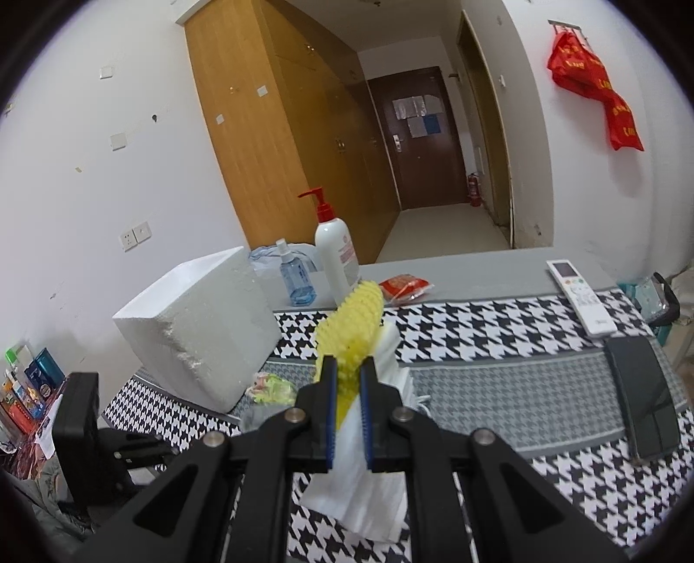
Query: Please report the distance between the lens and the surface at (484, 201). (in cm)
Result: 291.7 centimetres.
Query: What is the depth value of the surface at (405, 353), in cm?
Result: 31.6 centimetres.
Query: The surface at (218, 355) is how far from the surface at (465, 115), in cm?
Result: 384.0 centimetres.
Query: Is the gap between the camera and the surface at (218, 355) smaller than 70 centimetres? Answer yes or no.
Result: Yes.
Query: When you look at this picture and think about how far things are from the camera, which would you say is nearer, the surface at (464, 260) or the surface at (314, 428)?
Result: The surface at (314, 428).
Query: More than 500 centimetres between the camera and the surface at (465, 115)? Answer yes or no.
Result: No.
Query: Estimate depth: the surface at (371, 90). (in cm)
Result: 289.1 centimetres.
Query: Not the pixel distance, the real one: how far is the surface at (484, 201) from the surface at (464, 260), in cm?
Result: 309.9 centimetres.
